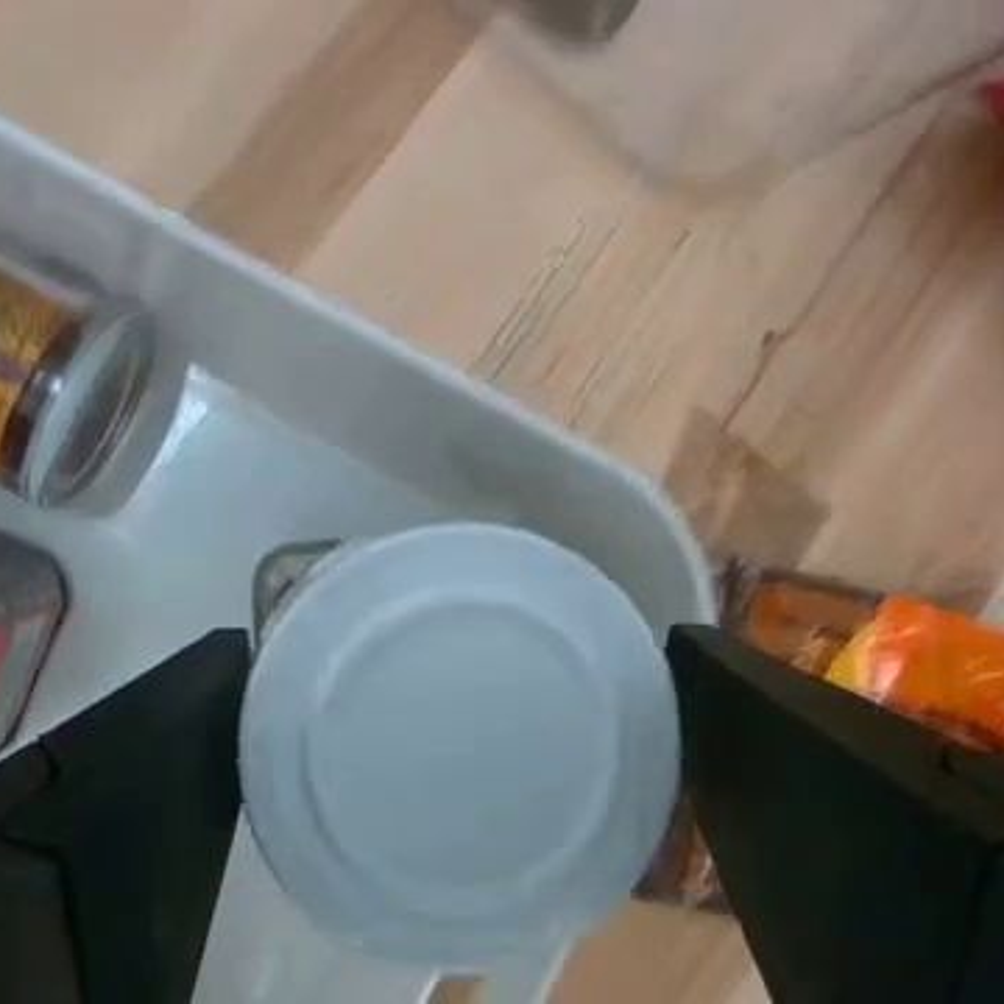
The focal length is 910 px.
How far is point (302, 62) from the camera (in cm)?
20.6
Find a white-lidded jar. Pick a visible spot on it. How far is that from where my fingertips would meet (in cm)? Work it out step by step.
Where the fingertips would meet: at (474, 669), depth ≈ 11.0 cm
White-lidded jar: at (455, 726), depth ≈ 9.1 cm
Forward = object depth - fingertip depth = 9.1 - 11.0 = -1.9 cm
Right of the fingertips ≈ -0.4 cm
Down from the fingertips ≈ 0.3 cm
Distance = √(forward² + right² + down²) = √((-1.9)² + (-0.4)² + 0.3²) = 2.0 cm
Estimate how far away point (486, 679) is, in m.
0.092
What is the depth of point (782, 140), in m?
0.214
